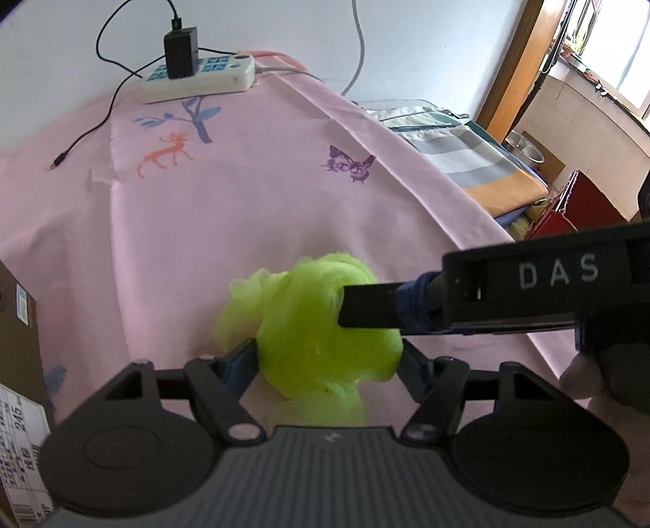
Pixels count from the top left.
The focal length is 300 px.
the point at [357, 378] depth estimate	4.8 inches
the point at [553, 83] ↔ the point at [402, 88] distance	68.6 inches
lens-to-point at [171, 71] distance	10.9 inches
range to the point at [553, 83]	55.1 inches
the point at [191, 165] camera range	9.4 inches
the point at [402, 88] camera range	27.5 inches
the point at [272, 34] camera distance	16.0 inches
